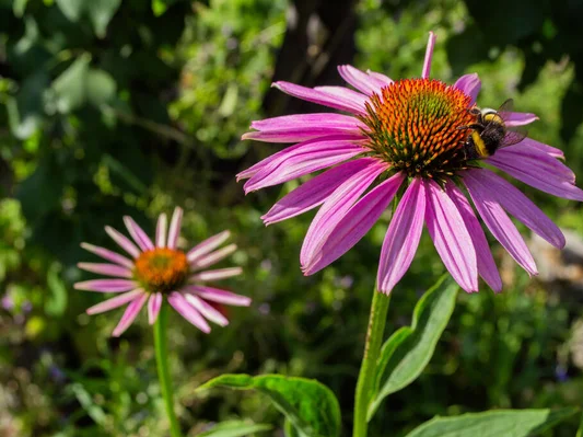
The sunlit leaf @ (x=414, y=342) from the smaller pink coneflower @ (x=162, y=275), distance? ~3.5 in
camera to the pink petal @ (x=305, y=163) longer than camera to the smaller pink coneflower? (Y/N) N
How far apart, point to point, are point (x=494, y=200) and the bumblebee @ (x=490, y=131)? Estimated: 0.9 in.
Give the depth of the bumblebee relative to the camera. Maybe 11.4 in.
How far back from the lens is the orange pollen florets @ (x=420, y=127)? The camera is 11.6 in from the orange pollen florets @ (x=420, y=127).
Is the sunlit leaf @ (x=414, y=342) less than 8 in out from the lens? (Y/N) N
